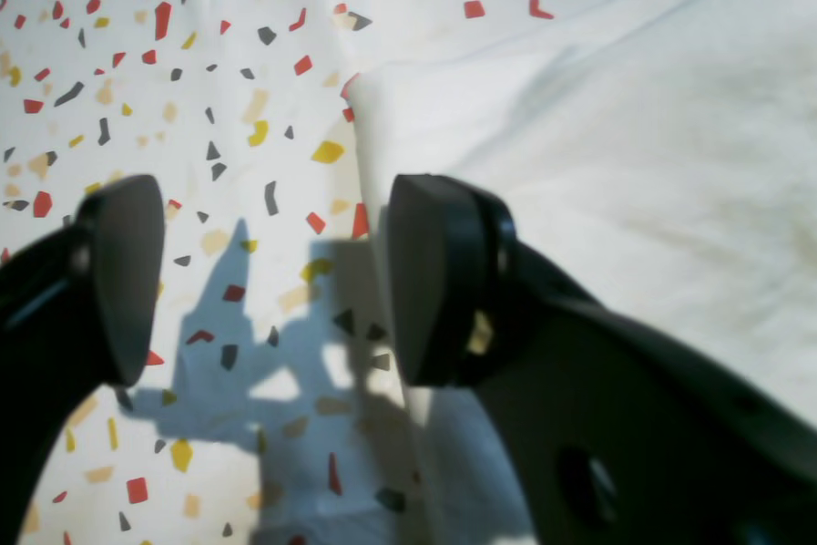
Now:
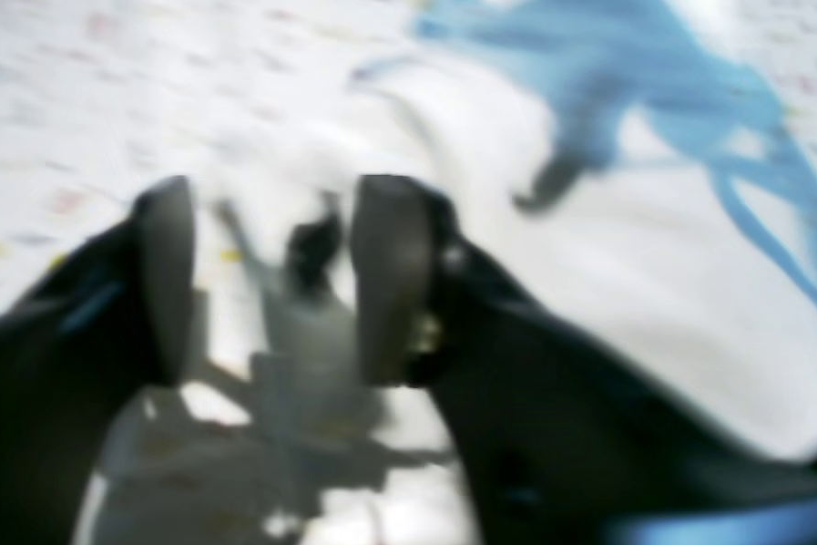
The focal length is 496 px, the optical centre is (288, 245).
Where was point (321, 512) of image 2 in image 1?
out of view
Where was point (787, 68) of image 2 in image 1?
out of view
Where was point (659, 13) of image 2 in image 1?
out of view
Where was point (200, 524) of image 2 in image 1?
out of view
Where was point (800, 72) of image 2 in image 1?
out of view
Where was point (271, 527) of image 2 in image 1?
out of view
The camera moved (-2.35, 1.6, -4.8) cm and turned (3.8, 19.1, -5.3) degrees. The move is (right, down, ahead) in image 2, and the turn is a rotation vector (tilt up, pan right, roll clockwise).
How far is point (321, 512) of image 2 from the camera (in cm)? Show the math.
Match in image 1: out of view, so can't triangulate
Estimated depth ~ 19.2 cm
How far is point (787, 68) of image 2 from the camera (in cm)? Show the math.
Match in image 1: out of view, so can't triangulate
Estimated depth ~ 24.9 cm
